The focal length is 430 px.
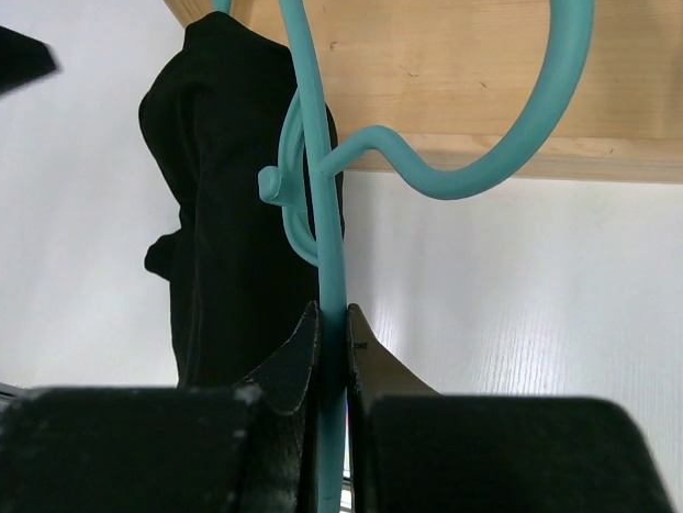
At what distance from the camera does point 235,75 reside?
0.735ft

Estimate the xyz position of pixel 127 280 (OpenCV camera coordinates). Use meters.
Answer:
(-0.225, 0.025, 0.451)

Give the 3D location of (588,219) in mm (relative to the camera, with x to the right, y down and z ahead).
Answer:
(222, -34, 385)

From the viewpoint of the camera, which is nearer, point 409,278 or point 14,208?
point 409,278

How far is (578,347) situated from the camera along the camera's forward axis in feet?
1.204

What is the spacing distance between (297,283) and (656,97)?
386 mm

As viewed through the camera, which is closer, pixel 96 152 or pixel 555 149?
pixel 555 149

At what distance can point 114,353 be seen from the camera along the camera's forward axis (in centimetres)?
43.9

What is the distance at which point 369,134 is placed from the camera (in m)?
0.117

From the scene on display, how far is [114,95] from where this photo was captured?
0.496 meters

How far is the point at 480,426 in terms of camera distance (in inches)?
1.28

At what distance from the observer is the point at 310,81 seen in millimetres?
119

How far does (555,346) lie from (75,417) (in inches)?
15.77

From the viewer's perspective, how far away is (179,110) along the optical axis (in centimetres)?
22.8

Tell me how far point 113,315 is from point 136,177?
5.96 inches

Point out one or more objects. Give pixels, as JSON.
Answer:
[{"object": "hanger", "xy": [461, 180]}]

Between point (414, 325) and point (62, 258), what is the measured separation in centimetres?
38.7

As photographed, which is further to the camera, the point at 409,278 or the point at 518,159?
the point at 409,278
